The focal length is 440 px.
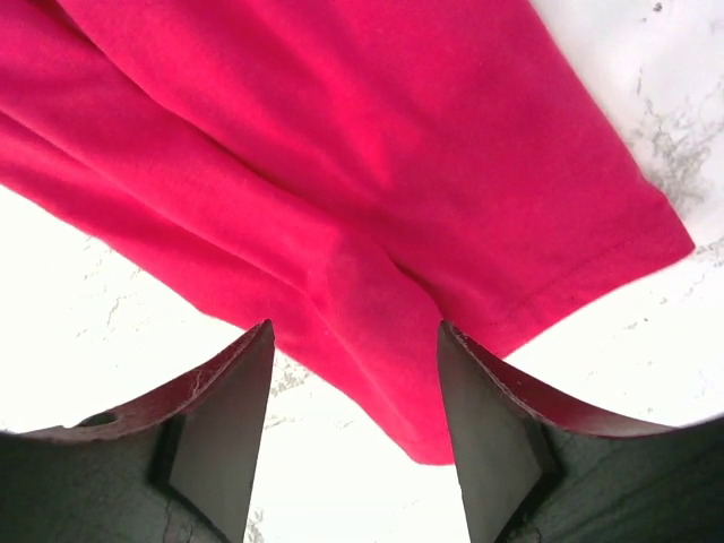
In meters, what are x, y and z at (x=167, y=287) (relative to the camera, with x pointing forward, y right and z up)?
(0.217, -0.094, -0.008)

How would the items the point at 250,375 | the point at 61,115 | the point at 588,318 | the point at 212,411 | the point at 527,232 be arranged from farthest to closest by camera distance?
the point at 588,318, the point at 527,232, the point at 61,115, the point at 250,375, the point at 212,411

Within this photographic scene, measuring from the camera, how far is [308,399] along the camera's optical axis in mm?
257

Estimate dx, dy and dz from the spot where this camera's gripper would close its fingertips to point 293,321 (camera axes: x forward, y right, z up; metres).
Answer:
(0.067, -0.030, -0.003)

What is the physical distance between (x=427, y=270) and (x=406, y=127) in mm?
65

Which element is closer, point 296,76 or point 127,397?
point 296,76

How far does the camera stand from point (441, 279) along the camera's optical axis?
0.205m

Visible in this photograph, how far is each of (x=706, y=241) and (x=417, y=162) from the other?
0.143 m

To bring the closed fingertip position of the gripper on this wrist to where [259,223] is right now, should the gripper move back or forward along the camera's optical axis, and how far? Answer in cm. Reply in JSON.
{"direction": "forward", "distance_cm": 2.9}

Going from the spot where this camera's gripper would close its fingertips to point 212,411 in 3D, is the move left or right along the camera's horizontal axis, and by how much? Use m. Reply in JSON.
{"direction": "left", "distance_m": 0.027}

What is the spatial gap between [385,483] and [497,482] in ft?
0.777

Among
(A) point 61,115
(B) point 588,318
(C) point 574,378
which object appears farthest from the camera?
(C) point 574,378

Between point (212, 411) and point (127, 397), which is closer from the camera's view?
point (212, 411)

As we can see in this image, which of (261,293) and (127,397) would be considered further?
(127,397)

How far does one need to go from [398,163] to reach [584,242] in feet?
0.302

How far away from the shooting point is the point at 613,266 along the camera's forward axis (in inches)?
7.85

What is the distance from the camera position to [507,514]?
7.9 centimetres

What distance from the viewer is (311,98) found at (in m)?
0.164

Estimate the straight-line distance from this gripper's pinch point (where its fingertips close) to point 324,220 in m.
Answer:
0.053

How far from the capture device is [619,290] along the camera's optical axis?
0.713 feet

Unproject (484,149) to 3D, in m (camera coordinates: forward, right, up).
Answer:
(0.176, 0.050, 0.049)

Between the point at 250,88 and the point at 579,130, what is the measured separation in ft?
0.414

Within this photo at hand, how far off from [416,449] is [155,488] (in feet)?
0.607

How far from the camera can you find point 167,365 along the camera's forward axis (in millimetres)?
243

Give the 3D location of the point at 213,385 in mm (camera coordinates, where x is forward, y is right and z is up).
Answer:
(92, -31, -24)

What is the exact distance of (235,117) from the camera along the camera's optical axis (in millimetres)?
162

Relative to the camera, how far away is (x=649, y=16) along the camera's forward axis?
0.514ft
